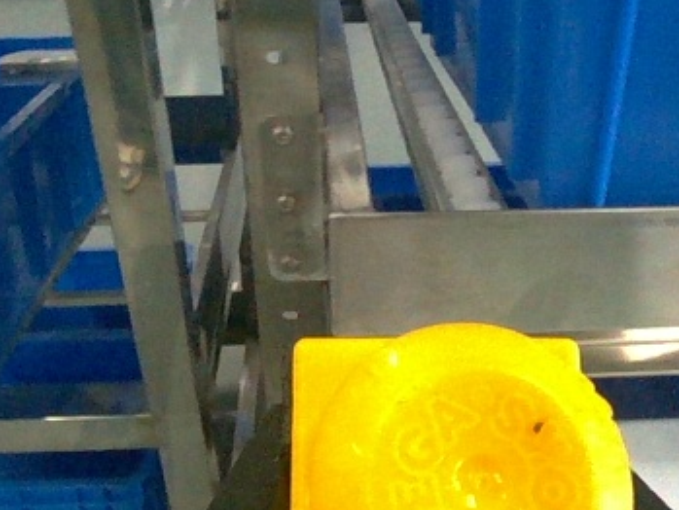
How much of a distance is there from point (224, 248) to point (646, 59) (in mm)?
500

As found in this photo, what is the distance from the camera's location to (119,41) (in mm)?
427

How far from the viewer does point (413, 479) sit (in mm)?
69

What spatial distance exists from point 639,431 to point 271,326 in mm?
262

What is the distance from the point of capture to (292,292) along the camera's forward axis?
560 millimetres

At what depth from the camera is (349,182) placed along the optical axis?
1.347ft

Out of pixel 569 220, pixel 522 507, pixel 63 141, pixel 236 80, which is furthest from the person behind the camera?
pixel 63 141

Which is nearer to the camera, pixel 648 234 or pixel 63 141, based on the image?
pixel 648 234

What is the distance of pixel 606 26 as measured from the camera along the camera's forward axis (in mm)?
340

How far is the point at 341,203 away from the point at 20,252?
16.16 inches

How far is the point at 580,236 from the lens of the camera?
37.5 centimetres

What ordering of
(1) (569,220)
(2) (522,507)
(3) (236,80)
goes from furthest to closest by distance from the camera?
(3) (236,80), (1) (569,220), (2) (522,507)

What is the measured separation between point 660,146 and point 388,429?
337 mm

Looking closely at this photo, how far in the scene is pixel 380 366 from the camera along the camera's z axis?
75mm

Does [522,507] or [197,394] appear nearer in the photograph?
[522,507]

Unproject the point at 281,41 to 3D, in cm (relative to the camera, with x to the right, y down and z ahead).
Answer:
(-3.3, -12.2, 45.0)

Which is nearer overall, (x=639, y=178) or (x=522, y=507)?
(x=522, y=507)

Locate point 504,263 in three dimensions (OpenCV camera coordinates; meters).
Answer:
(0.080, 0.004, 0.383)

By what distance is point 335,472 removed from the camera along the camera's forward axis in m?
0.070

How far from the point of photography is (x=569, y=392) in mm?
71

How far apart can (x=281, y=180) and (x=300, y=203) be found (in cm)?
2.1

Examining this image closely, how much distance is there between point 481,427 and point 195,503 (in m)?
0.626

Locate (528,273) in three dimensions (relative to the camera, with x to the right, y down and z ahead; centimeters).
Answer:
(9.2, 0.9, 38.5)
